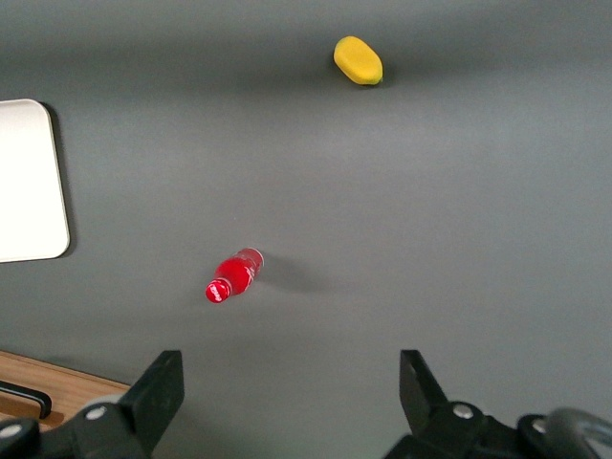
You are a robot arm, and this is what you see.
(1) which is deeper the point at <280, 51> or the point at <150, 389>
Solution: the point at <280, 51>
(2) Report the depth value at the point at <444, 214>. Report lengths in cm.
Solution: 60.5cm
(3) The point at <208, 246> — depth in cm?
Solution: 62.7cm
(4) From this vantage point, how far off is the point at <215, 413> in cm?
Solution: 67.1cm
